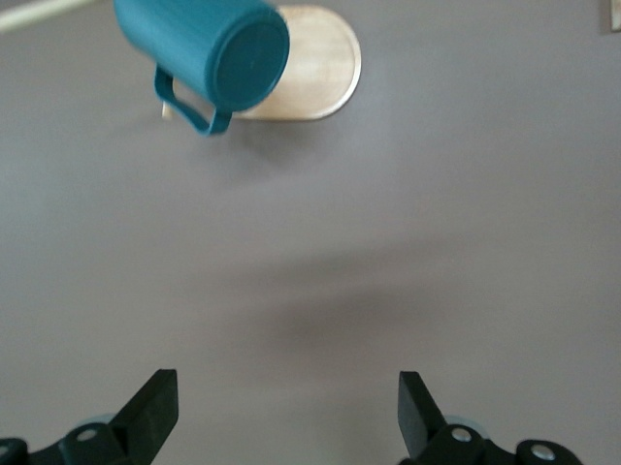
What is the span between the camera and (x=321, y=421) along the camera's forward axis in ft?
1.876

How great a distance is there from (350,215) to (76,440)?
17.31 inches

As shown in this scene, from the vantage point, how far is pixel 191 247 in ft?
1.751

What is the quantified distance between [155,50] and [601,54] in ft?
1.722

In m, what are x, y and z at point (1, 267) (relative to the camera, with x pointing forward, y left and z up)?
(0.550, 0.460, -0.046)

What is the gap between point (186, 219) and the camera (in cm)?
52.7

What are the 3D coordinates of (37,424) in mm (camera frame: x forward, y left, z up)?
(593, 439, -299)

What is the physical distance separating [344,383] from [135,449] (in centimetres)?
47.9

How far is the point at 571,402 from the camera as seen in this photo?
0.550 m

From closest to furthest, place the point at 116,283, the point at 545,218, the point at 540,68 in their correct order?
the point at 540,68 < the point at 545,218 < the point at 116,283

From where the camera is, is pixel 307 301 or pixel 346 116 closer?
pixel 346 116

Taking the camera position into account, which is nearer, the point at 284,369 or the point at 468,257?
the point at 468,257

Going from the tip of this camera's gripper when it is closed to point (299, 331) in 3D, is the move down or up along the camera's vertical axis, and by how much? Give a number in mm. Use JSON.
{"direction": "down", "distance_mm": 76}

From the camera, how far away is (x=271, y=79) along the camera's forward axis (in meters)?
0.281

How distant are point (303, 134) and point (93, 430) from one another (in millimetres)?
443

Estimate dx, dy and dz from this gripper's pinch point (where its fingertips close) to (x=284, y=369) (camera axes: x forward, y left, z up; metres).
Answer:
(0.395, 0.032, -0.136)

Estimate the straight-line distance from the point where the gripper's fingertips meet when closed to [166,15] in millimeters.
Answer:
228

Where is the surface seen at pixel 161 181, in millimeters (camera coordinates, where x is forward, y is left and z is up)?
(520, 211, 77)

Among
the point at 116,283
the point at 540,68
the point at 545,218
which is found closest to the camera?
the point at 540,68

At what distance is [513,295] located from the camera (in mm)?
526

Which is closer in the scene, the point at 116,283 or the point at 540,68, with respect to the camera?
the point at 540,68

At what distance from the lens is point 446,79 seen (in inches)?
18.95

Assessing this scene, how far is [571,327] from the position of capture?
1.740ft

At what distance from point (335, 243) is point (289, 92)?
0.209 m

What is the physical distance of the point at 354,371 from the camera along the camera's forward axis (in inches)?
21.86

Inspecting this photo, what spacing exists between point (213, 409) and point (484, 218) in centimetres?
48.8

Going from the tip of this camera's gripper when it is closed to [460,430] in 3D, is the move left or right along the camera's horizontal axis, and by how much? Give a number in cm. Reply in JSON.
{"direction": "right", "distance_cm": 5.2}
